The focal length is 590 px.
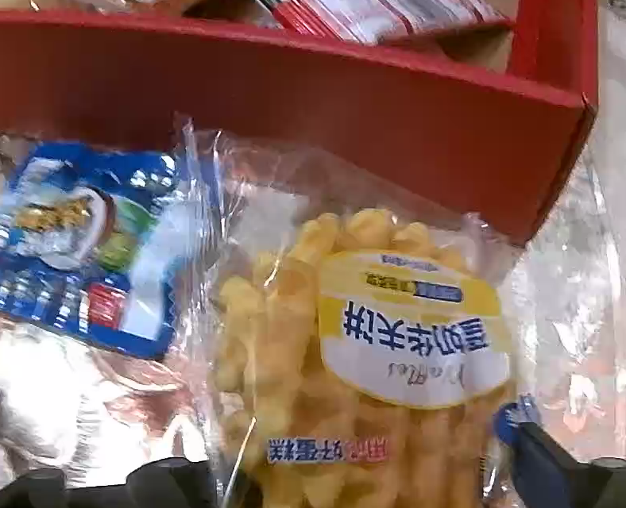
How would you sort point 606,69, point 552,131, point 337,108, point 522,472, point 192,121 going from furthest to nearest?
point 606,69
point 192,121
point 337,108
point 552,131
point 522,472

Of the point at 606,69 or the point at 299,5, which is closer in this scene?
the point at 299,5

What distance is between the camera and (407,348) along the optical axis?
0.12 m

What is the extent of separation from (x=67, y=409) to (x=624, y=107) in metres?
0.25

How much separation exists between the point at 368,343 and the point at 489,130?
0.07m

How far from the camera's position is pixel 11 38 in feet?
0.57

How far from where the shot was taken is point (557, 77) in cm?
16.9

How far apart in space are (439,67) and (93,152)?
13.2 cm

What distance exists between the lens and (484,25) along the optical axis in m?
0.23

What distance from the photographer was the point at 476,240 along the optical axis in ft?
0.61

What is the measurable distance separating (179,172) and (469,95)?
10.0cm

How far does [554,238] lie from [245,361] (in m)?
0.13

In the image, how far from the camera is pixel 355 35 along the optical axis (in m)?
0.16

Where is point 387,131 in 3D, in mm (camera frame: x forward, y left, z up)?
(165, -20, 35)

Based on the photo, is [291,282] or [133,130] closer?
[291,282]

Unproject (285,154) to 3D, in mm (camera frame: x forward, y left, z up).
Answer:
(188, 9, 32)

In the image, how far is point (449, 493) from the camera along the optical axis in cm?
10.9

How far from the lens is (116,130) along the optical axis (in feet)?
0.67

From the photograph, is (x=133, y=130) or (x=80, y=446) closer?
(x=80, y=446)

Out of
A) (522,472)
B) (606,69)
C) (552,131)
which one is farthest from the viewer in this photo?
(606,69)

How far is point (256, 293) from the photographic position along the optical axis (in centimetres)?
12.1

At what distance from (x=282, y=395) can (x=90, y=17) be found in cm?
12.9

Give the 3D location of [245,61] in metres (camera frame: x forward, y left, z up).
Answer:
(0.158, 0.019, 0.053)
